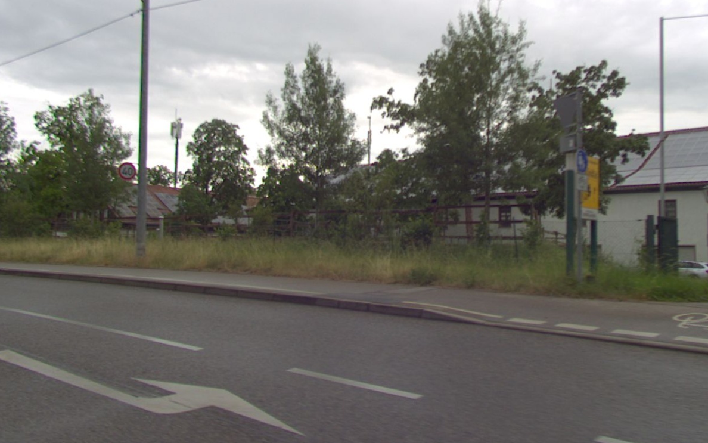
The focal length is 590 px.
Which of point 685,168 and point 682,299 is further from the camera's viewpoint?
point 685,168

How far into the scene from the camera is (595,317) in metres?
8.03

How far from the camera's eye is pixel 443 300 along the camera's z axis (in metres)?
9.65

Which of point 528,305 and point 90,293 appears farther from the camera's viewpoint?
point 90,293

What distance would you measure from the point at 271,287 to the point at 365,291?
2.08m

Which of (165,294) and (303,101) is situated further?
(303,101)

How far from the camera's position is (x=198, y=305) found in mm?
10403

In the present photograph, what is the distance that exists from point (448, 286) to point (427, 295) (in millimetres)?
1423

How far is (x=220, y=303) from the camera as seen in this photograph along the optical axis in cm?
1062

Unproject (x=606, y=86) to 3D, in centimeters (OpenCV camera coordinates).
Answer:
(1276, -663, 2941)

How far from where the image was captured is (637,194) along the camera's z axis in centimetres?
4445

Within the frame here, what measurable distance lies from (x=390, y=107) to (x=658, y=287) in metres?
42.9

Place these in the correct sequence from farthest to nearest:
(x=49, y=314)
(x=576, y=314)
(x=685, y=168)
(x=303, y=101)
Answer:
(x=685, y=168) → (x=303, y=101) → (x=49, y=314) → (x=576, y=314)

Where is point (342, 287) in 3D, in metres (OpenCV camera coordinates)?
(-0.22, 1.30, 12.09)

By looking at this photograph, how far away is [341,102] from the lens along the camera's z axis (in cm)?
2331

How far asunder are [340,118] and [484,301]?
14.1 meters

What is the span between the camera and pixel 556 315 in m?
8.39

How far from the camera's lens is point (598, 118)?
3300 cm

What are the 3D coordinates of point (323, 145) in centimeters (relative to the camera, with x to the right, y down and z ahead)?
(-105, -264, 2115)

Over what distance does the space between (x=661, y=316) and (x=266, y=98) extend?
17.7m

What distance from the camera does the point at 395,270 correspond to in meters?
13.4

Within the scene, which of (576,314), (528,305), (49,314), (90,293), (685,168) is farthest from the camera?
(685,168)

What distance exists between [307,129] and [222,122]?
4457 cm
